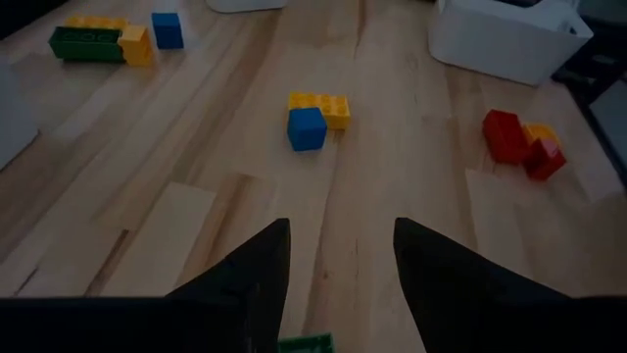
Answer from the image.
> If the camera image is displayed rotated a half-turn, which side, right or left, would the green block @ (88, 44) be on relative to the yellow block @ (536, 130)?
right
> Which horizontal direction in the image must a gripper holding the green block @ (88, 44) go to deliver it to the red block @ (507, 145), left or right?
right
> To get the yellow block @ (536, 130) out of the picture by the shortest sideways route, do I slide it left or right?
right
